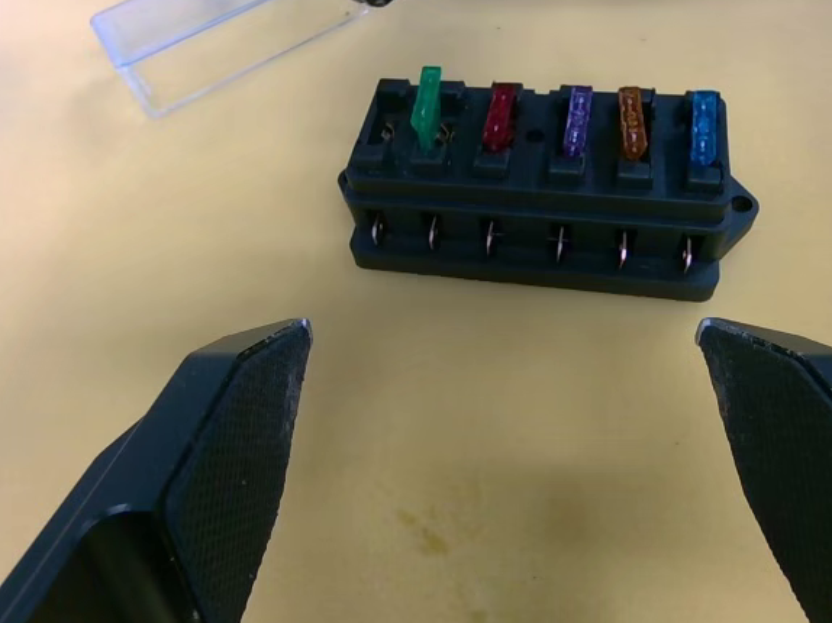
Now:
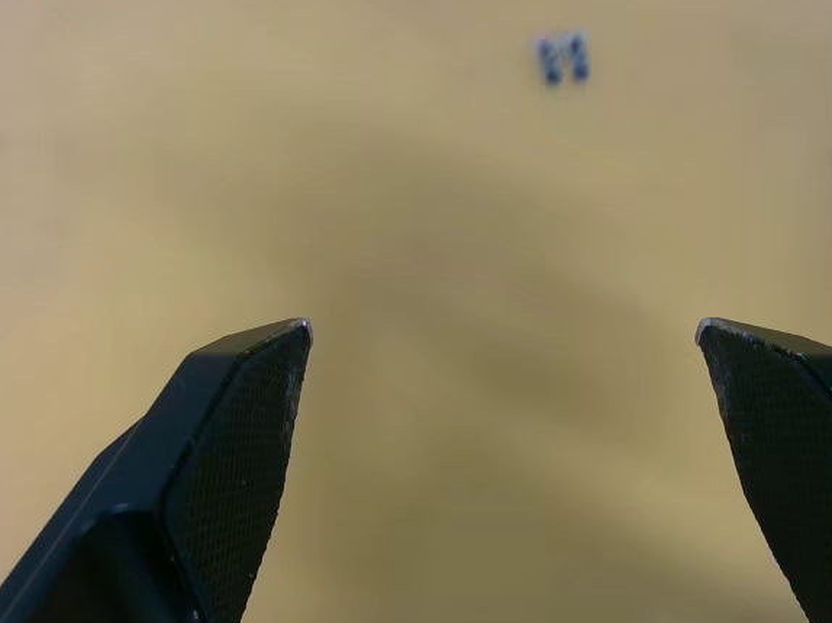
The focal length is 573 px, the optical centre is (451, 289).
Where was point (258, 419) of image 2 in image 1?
on the gripper
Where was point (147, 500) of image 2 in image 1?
on the gripper
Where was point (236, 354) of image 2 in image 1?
on the gripper
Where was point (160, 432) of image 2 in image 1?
on the gripper
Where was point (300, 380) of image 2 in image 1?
on the gripper
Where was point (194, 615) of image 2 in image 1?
on the gripper
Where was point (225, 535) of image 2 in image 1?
on the gripper
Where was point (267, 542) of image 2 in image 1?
on the gripper
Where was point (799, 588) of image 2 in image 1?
on the gripper
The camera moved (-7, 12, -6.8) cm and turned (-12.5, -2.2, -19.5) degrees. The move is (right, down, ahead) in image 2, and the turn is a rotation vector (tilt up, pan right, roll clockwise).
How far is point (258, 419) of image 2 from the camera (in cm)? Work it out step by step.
Match in image 1: it moves with the camera, so can't triangulate
Depth by eye ≈ 7.8 cm
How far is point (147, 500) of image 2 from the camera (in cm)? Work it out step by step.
Match in image 1: it moves with the camera, so can't triangulate
Depth by eye ≈ 5.6 cm
